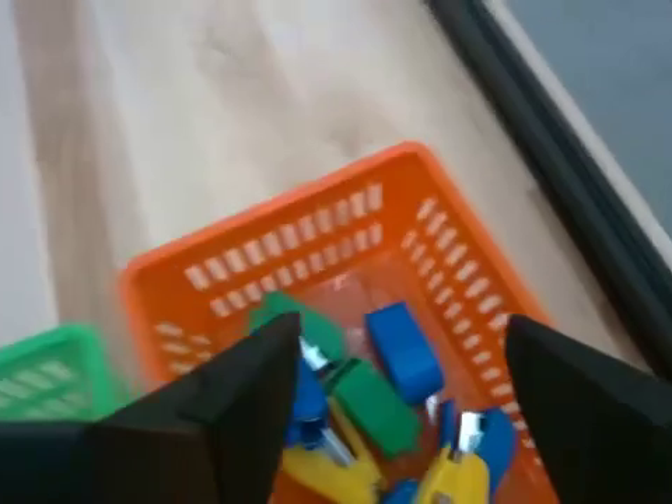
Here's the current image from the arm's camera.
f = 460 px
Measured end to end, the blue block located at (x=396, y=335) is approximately 4 centimeters.
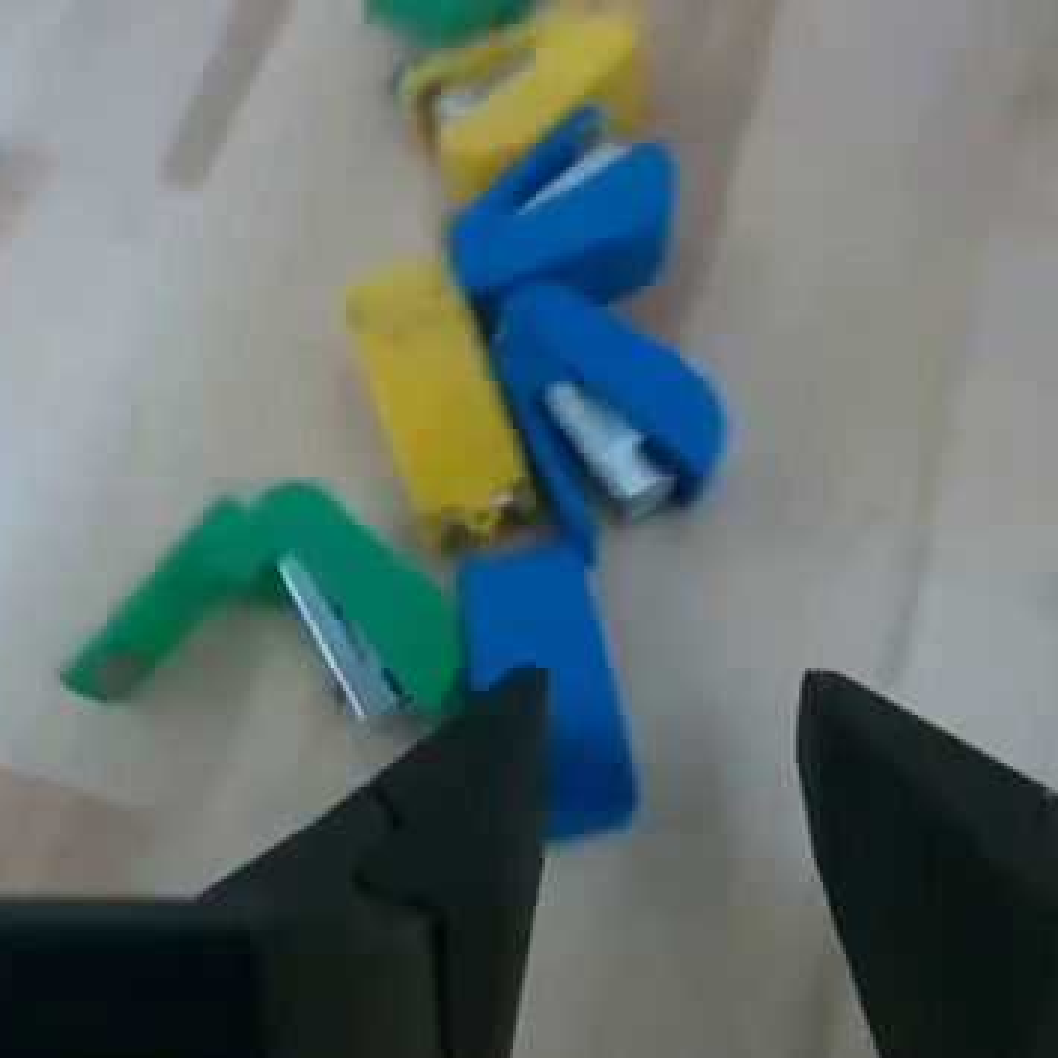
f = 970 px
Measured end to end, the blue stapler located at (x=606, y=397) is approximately 4 centimeters.
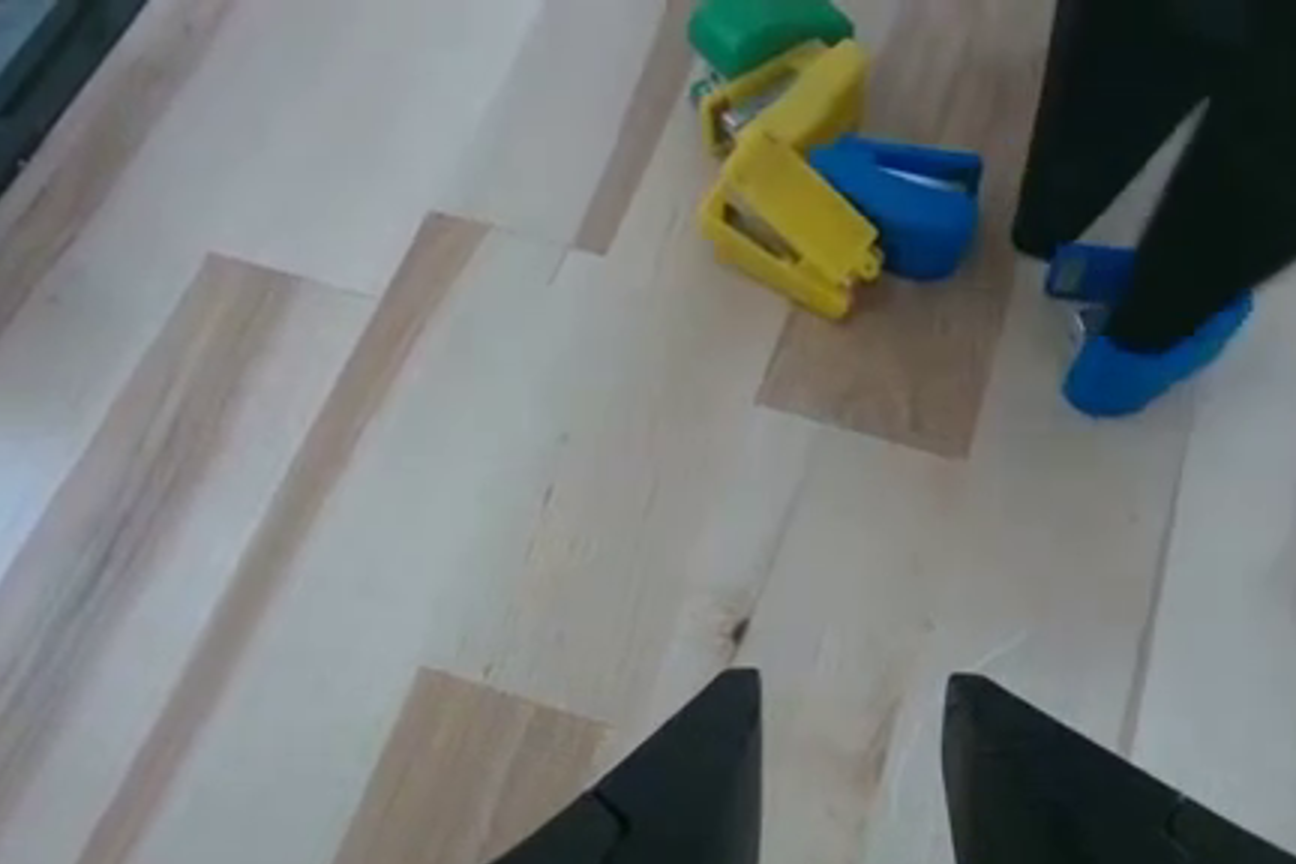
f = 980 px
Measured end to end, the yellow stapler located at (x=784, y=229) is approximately 4 centimeters.
